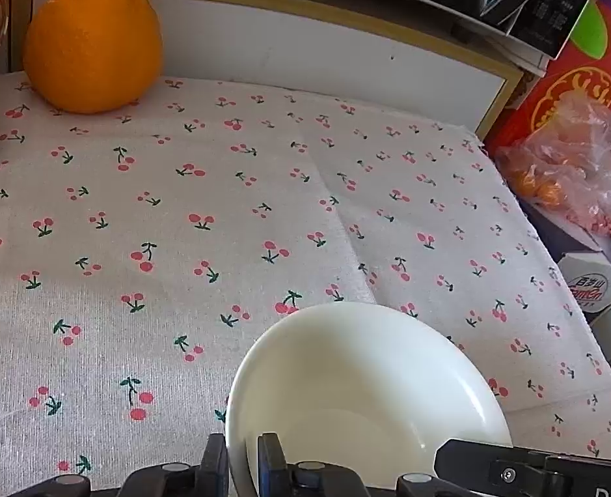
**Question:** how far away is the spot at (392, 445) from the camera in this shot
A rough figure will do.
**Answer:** 19 cm.

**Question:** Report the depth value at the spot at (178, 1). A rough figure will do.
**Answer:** 34 cm.

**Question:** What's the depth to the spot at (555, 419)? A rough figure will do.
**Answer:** 25 cm.

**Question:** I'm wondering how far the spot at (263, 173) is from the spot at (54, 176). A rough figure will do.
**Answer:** 13 cm.

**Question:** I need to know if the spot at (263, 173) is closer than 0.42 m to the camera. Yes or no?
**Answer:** Yes.

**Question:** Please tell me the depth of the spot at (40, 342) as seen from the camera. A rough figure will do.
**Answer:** 18 cm.

